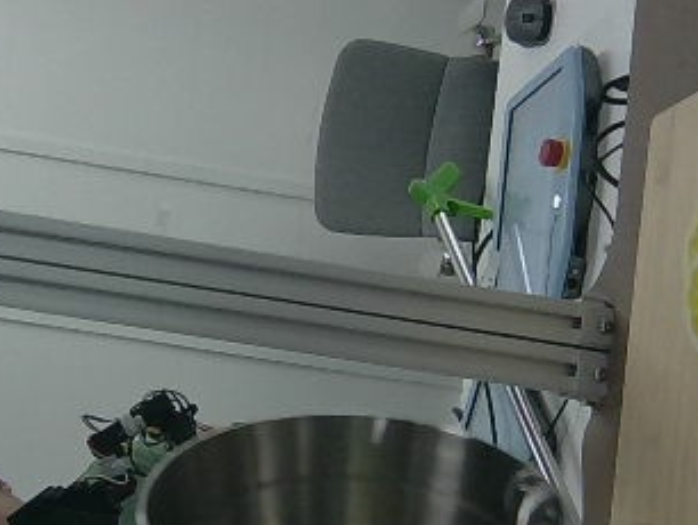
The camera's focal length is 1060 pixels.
Under 0.3 m from the camera, the point at (238, 320)? -> no
quick check: the point at (425, 3) or the point at (596, 78) closer to cam? -> point at (596, 78)
Identify whichever of the point at (167, 165) and the point at (667, 480) lies farther from the camera. -> point at (167, 165)
How far does the camera sit from the point at (192, 30), in metres? Leave out the unit. -> 2.73
Give the depth of the point at (17, 83) relative to the camera. (in metres) Leave out the unit. -> 2.63
